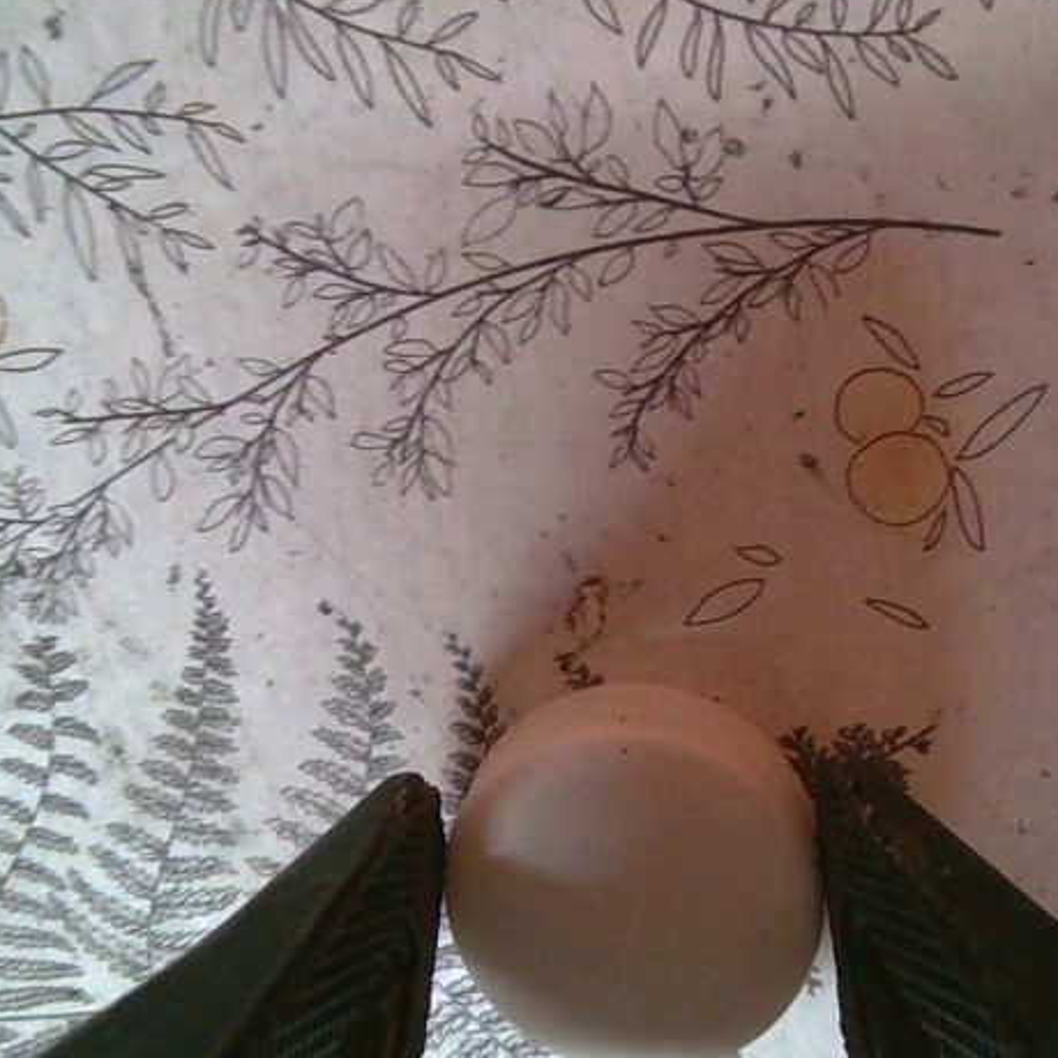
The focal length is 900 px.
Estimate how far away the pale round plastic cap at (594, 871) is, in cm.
9.0
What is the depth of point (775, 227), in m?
0.089
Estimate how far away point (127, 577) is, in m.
0.104
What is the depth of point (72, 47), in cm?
9.5
